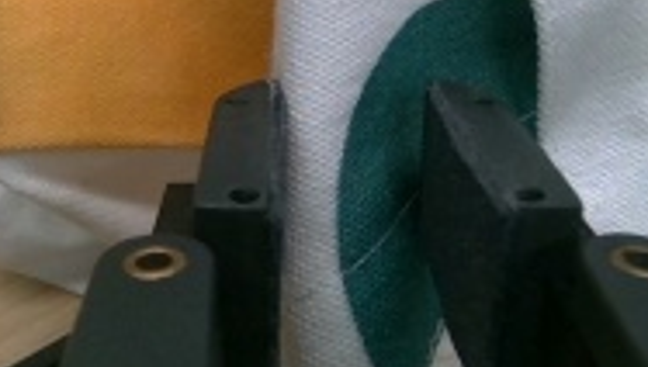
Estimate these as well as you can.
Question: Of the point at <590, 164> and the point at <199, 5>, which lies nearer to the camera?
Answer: point at <590, 164>

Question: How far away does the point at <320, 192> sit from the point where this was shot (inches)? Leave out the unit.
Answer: 3.8

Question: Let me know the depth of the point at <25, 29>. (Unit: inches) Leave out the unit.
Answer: 6.0

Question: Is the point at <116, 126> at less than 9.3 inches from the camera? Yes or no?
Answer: yes

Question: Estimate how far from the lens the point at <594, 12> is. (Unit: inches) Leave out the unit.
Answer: 3.8

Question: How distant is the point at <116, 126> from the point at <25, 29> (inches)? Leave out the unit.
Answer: 1.1

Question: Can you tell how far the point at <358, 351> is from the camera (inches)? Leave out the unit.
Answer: 3.9

